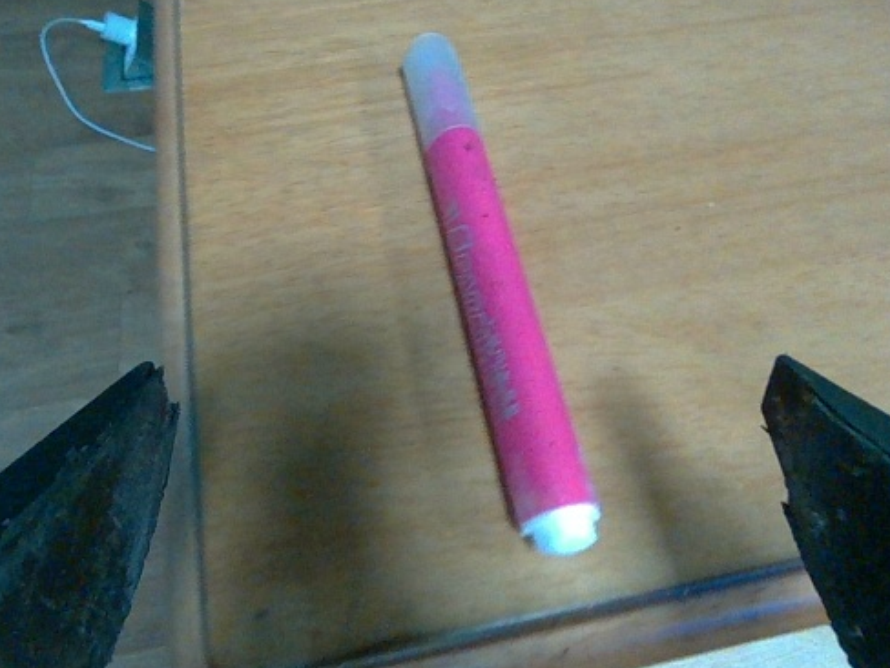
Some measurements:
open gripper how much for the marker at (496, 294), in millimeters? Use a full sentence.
The marker at (496, 294) is roughly 16 millimeters across.
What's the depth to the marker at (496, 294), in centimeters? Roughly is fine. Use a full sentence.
In camera coordinates, the marker at (496, 294) has a depth of 15 centimeters.
